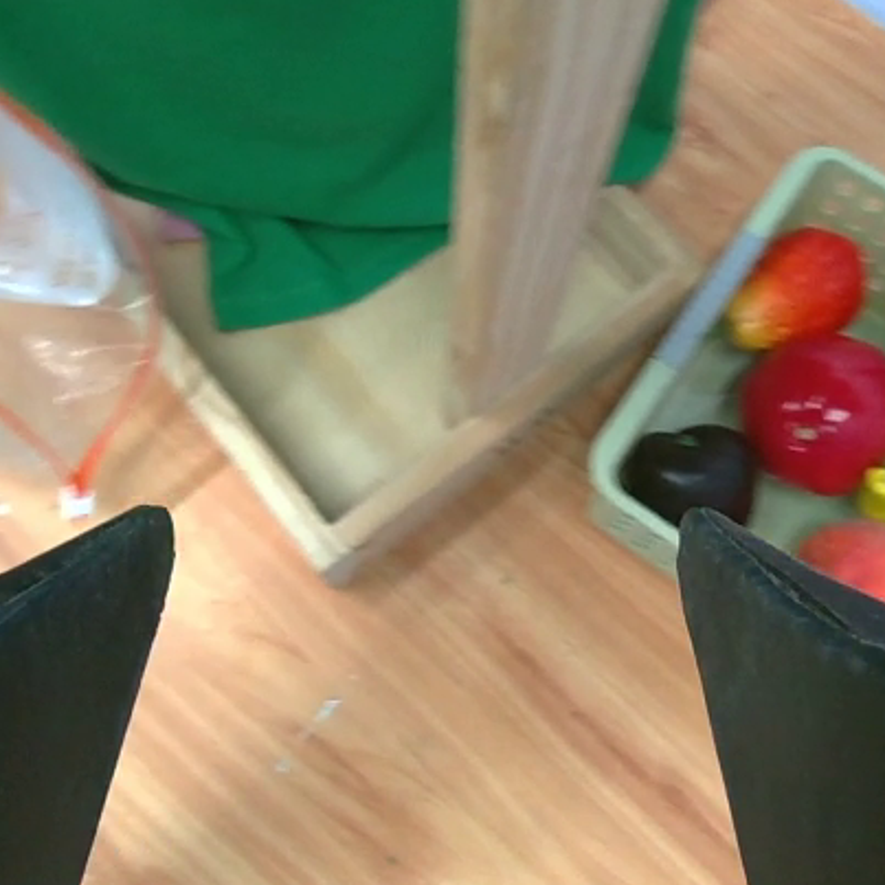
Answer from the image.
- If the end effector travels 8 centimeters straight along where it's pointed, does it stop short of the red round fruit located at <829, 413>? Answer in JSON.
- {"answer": true}
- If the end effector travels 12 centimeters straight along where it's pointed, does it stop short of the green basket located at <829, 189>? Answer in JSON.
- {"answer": true}
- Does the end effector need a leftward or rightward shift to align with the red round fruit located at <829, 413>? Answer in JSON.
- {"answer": "right"}
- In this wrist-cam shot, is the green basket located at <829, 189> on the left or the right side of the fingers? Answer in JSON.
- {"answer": "right"}
